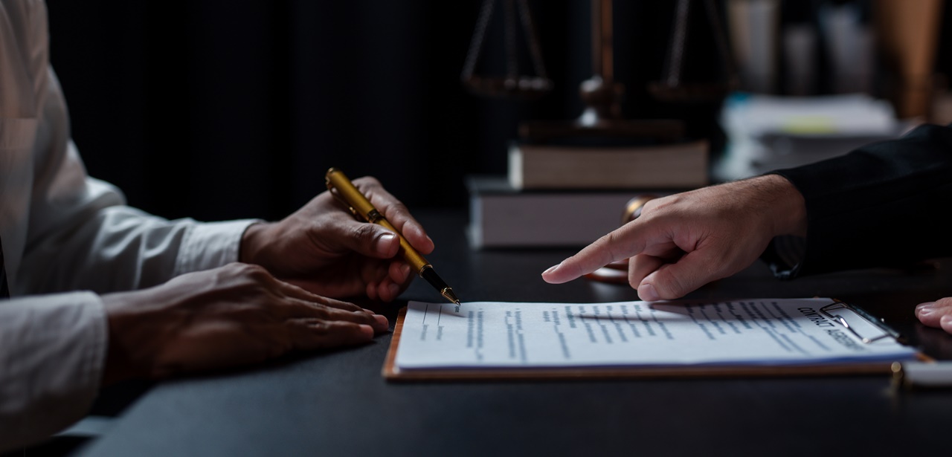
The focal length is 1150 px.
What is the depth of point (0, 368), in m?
0.578
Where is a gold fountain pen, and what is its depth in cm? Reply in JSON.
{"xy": [378, 218], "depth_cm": 80.5}
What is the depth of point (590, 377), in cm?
60.2
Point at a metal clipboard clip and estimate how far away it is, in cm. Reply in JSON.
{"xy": [860, 314], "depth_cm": 68.4}
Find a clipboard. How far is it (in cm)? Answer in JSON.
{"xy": [655, 371], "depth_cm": 60.4}
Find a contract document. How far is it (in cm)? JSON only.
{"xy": [639, 336], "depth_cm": 65.9}
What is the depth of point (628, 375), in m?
0.603
